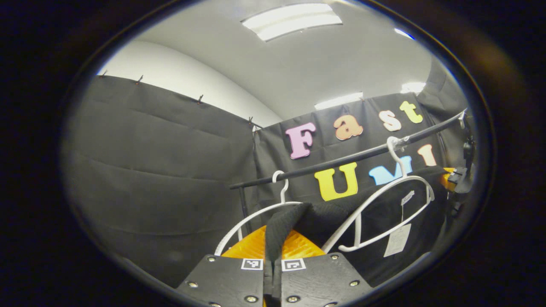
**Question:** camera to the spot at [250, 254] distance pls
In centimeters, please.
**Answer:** 7

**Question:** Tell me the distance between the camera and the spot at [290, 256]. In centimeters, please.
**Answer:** 7

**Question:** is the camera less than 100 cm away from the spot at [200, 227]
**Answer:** yes

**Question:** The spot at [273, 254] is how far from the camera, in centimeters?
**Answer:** 7

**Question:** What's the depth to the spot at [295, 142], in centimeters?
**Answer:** 124

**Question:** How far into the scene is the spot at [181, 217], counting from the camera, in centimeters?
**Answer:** 60

